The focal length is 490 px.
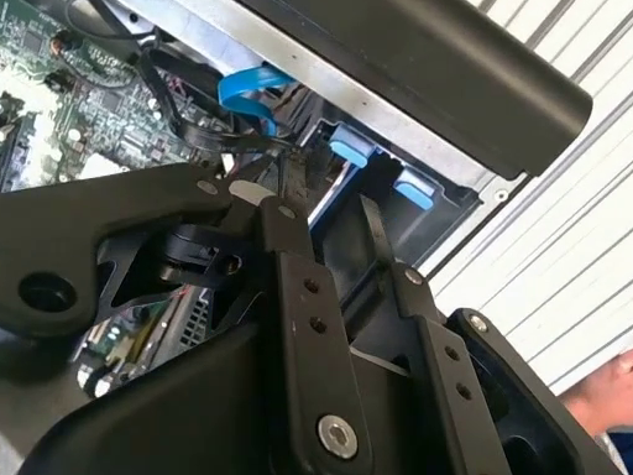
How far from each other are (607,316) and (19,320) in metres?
0.451

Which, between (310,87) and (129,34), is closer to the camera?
(310,87)

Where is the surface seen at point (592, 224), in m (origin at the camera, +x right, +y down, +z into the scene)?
(0.205, -0.010, 0.365)

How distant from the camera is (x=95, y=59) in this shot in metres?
0.312

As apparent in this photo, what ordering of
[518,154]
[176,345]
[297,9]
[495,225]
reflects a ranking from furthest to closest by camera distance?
[495,225], [176,345], [518,154], [297,9]

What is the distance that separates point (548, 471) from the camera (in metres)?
0.093

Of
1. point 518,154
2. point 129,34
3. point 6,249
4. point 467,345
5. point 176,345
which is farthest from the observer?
point 129,34

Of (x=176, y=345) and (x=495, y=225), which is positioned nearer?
(x=176, y=345)

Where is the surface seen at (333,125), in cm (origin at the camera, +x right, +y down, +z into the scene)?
(0.6, -4.4, 18.9)

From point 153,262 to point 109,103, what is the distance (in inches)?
10.29

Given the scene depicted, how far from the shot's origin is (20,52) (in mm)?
314

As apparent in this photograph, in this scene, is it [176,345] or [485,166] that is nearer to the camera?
[485,166]

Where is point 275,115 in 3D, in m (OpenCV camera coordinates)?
(-0.020, -0.059, 0.236)

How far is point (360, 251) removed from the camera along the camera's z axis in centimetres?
14.9

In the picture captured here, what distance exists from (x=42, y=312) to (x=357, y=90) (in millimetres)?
125

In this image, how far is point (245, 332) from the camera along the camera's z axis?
0.084m

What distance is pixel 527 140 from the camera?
0.551 feet

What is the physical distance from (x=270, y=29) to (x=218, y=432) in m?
0.128

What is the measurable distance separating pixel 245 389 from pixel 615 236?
14.79 inches

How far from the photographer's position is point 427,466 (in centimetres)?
7.8

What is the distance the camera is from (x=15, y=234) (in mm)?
73

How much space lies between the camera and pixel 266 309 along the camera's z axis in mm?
89
